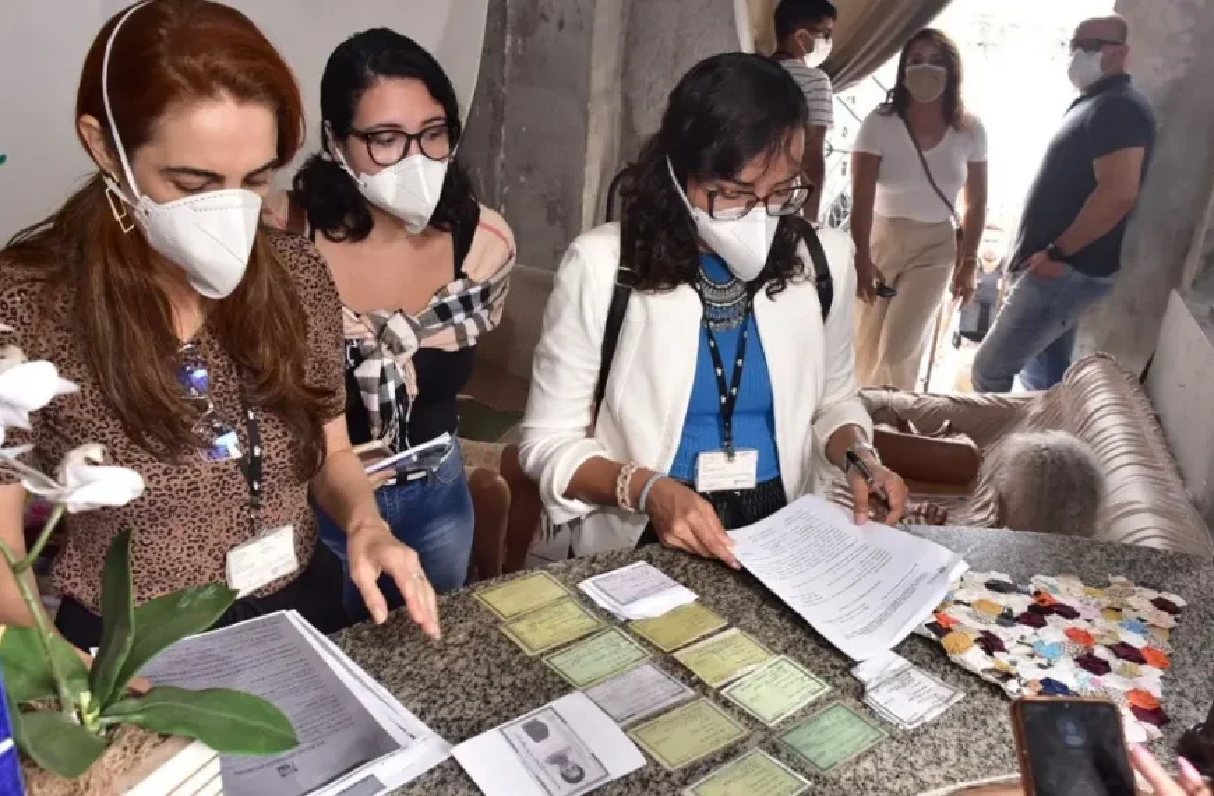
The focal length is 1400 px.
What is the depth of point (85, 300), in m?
1.343
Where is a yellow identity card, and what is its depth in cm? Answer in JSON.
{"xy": [688, 733], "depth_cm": 132.3}
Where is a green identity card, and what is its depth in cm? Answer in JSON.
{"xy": [751, 778], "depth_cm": 127.8}
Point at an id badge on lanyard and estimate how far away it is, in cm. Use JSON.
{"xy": [729, 457], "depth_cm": 178.9}
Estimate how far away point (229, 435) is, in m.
1.424
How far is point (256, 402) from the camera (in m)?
1.451
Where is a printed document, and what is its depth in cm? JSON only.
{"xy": [311, 704], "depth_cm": 129.9}
